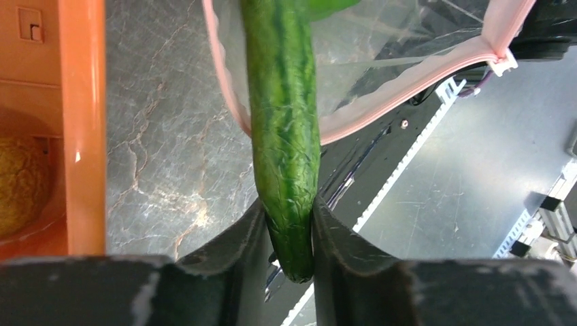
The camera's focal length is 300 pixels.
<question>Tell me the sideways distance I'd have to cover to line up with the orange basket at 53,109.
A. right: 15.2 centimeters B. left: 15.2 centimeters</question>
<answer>B</answer>
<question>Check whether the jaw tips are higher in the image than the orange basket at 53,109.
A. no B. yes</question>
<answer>A</answer>
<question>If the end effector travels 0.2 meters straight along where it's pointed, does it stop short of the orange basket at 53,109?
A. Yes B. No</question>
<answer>B</answer>
